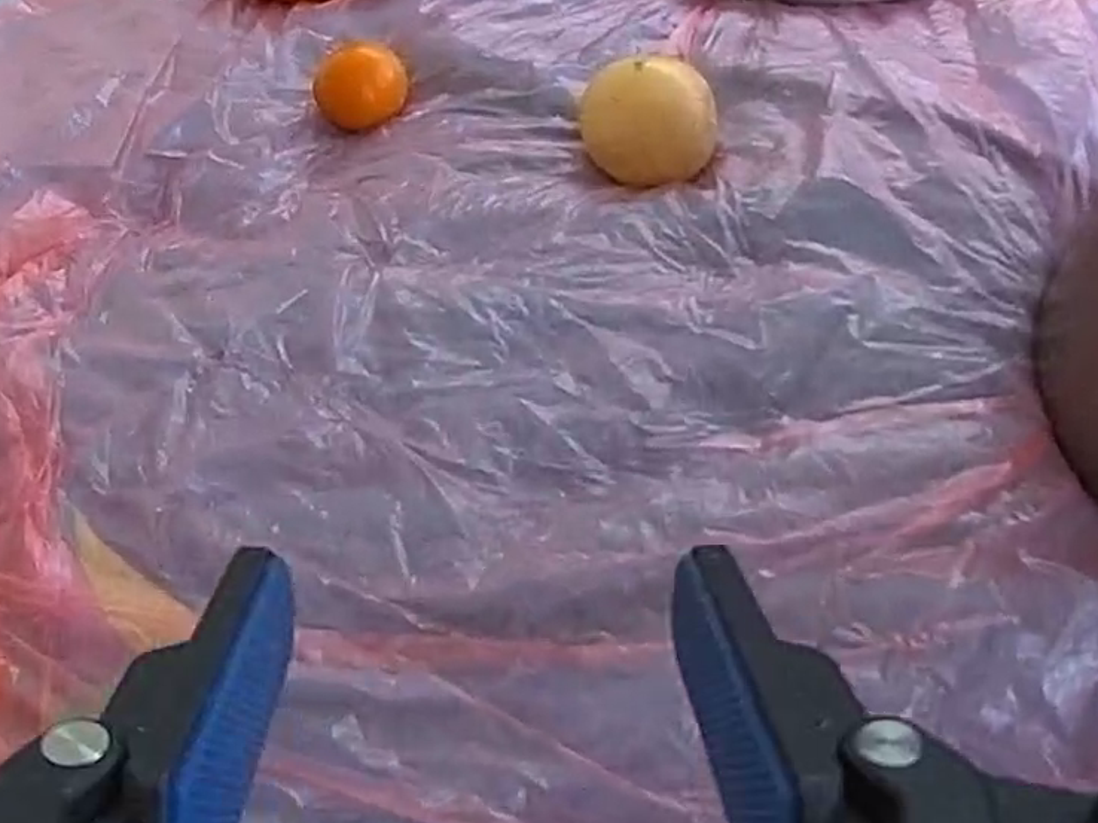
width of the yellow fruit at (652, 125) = 4.9 cm.
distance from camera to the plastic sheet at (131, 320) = 31.1 cm.
